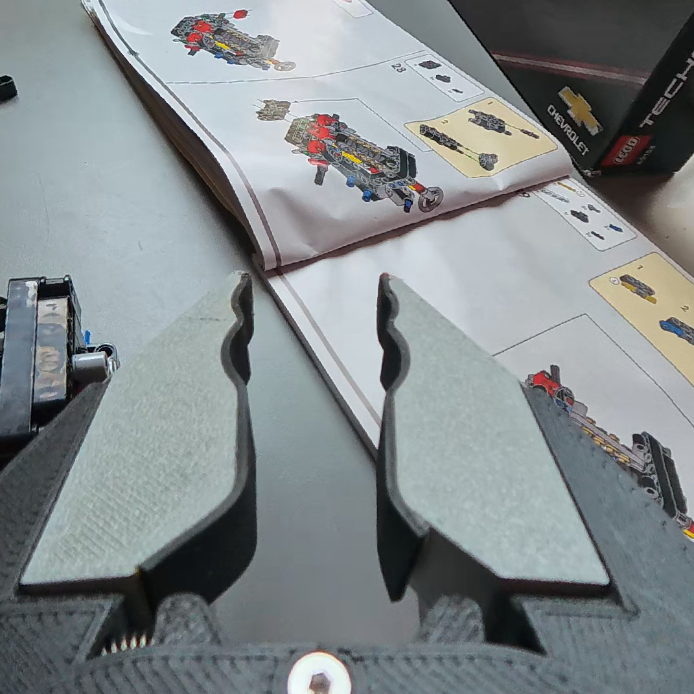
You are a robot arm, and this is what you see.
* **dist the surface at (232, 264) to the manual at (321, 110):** 11cm
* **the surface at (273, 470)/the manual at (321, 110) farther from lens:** The manual at (321, 110)
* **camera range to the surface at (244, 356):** 11cm
